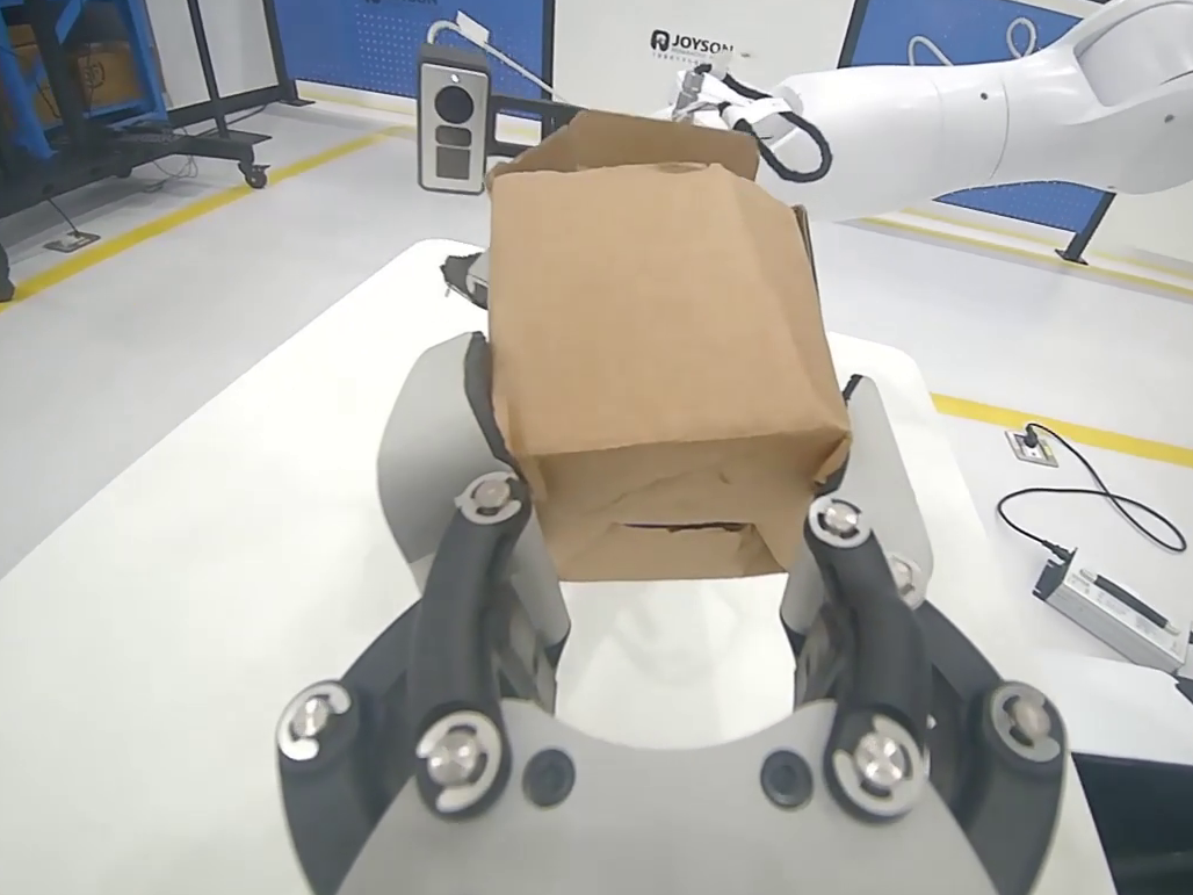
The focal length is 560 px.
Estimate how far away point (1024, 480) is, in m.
1.43
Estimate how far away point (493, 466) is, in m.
0.10
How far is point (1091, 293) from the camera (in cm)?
250.4
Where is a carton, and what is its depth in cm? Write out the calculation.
Position in the image: (653, 320)
Edge pixels: (494, 382), (832, 362)
Apparent span = sqrt((832 - 494)**2 + (382 - 362)**2) = 339 px
Actual span ~ 6.7 cm
Depth = focal length * actual span / apparent span = 560 * 6.7 / 339 = 11.1 cm
